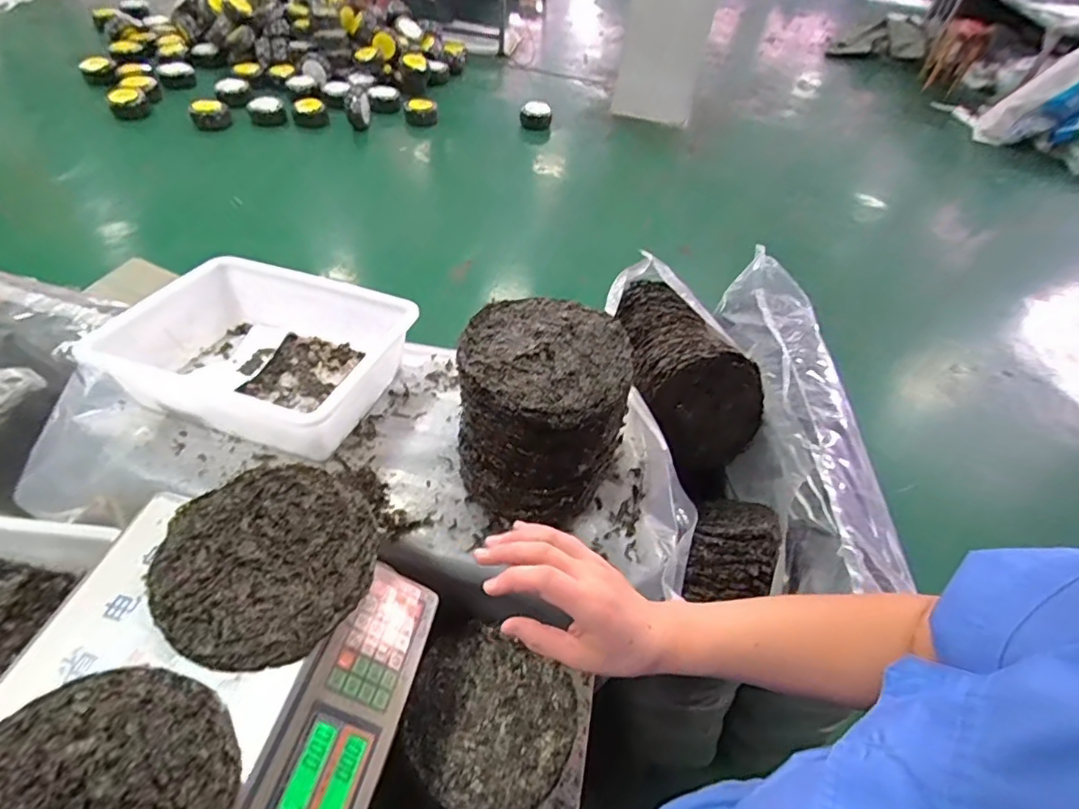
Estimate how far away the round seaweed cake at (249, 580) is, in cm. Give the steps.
Endpoints: (148, 566), (375, 566)
True span ≈ 21.7 cm
Span in the image = 375 - 148 = 227 px
Focal length ≈ 540 px
Distance from the camera = focal length × true span / span in the image = 540 × 21.7 / 227 = 51.6 cm
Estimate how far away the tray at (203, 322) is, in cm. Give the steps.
Endpoints: (92, 331), (360, 421)
True span ≈ 41.0 cm
Span in the image = √((360 - 92)² + (421 - 331)²) = 283 px
Distance from the camera = focal length × true span / span in the image = 540 × 41.0 / 283 = 78.2 cm
